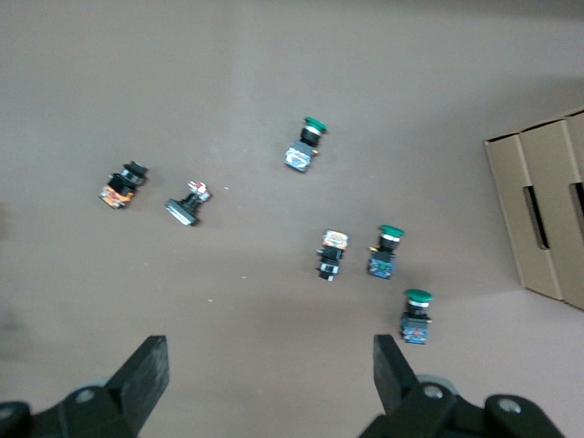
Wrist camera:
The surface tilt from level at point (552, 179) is 88 deg.
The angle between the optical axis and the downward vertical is 4 deg.
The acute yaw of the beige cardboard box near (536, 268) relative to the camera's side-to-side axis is 74 deg.
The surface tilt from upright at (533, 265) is 1 deg.
